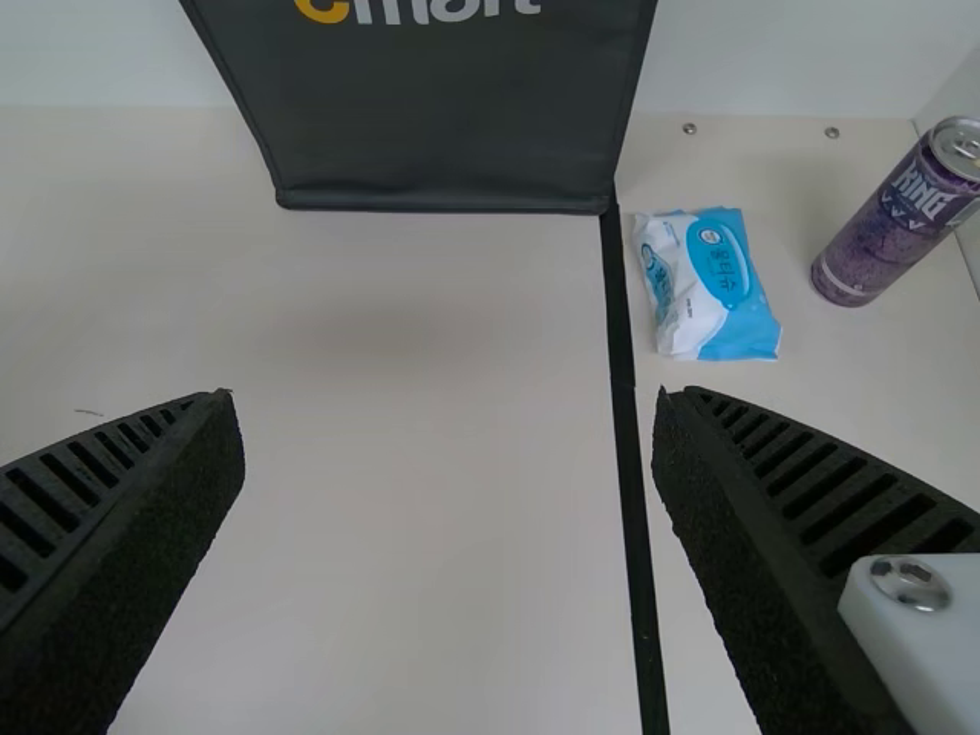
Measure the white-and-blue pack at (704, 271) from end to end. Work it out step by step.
Actual size ≈ 12.0 cm
Edges: (692, 212), (723, 359)
Size in pixels = √((723 - 692)² + (359 - 212)²) = 150 px
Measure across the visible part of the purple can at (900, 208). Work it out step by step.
Actual size ≈ 5.3 cm
Edges: (880, 190), (938, 241)
Size in pixels = √((938 - 880)² + (241 - 190)²) = 77 px
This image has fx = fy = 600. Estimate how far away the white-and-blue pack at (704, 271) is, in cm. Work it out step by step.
Distance from the camera = focal length × actual size / size in pixels = 600 × 12.0 / 150 = 48.0 cm
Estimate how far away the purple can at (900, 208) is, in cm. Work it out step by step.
Distance from the camera = focal length × actual size / size in pixels = 600 × 5.3 / 77 = 41.3 cm
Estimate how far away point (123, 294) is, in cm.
50.0
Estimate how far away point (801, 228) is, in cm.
53.8
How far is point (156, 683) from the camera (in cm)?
37.8
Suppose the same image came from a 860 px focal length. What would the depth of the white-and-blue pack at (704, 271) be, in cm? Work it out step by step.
Distance from the camera = focal length × actual size / size in pixels = 860 × 12.0 / 150 = 68.8 cm
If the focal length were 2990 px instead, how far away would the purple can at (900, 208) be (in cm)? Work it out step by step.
Distance from the camera = focal length × actual size / size in pixels = 2990 × 5.3 / 77 = 205.8 cm
